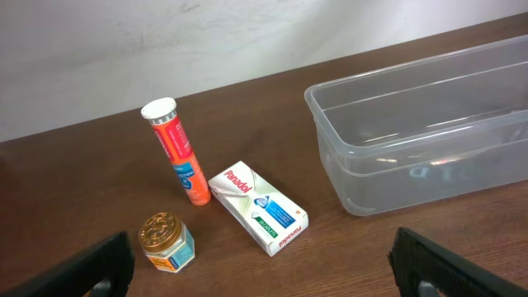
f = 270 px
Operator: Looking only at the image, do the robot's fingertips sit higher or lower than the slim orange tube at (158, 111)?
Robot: lower
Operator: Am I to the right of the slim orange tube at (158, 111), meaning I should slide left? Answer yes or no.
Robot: yes
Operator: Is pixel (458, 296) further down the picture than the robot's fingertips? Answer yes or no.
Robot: yes
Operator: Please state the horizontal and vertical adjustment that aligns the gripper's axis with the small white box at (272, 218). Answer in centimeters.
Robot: 0.8 cm to the right, 10.7 cm down
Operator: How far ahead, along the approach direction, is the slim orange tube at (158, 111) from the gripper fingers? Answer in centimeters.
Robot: about 17.4 cm
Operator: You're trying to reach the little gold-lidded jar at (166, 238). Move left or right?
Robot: left
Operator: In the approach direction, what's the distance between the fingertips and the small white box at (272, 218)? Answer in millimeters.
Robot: about 139 mm
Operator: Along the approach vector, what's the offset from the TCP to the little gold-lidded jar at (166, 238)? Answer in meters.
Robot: about 0.111 m
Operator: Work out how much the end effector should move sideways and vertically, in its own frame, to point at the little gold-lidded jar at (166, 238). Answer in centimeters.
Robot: 8.9 cm to the left, 10.8 cm down
